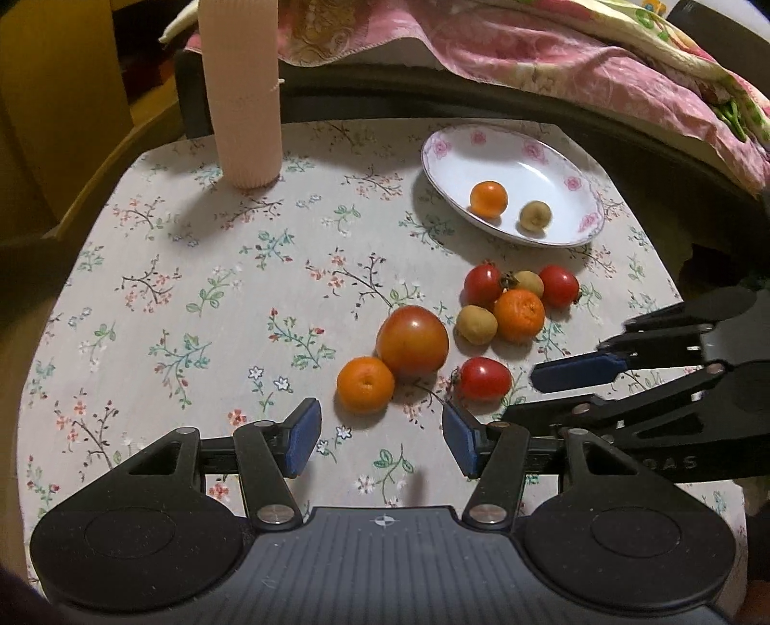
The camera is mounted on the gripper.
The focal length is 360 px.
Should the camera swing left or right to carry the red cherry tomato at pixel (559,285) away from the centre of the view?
left
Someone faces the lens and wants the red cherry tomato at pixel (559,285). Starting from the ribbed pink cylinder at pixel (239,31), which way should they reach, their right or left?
left
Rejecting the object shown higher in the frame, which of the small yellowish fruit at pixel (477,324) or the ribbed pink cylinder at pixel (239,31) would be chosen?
the small yellowish fruit
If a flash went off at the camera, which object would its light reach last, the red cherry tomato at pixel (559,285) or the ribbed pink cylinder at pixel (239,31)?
the red cherry tomato
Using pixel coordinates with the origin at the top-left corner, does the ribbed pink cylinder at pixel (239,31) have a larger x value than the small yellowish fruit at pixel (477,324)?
no
